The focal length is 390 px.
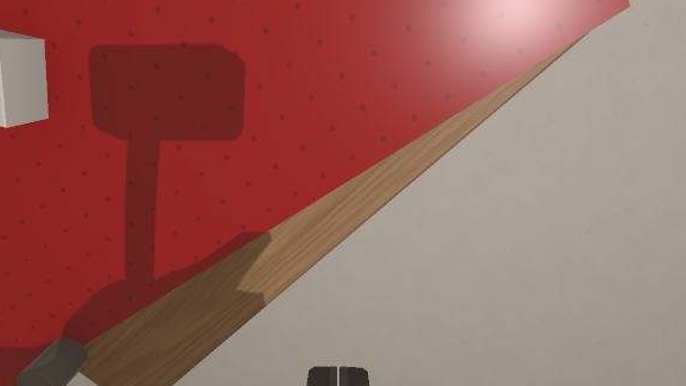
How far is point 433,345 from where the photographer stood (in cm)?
103.7

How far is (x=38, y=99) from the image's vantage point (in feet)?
0.712

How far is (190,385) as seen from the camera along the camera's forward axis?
1.138 metres

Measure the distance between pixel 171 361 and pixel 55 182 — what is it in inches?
5.87

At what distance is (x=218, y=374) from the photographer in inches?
43.99

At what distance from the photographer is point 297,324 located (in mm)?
1041

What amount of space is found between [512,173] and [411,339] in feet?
1.616

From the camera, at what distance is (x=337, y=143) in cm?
22.3

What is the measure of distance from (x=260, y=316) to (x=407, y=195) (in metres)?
0.505

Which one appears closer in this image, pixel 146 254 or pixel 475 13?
pixel 475 13

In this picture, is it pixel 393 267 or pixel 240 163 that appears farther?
pixel 393 267

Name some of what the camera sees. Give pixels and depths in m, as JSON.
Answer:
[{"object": "block", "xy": [0, 76], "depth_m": 0.191}, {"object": "cylinder", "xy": [52, 371], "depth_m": 0.261}]

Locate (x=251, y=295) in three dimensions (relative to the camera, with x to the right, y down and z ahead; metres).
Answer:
(-0.062, 0.069, 0.265)

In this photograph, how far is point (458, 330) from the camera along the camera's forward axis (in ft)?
3.336

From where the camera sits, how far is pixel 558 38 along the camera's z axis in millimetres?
199

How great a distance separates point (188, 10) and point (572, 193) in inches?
35.17

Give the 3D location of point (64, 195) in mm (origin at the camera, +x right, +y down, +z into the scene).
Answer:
(-175, 2, 245)
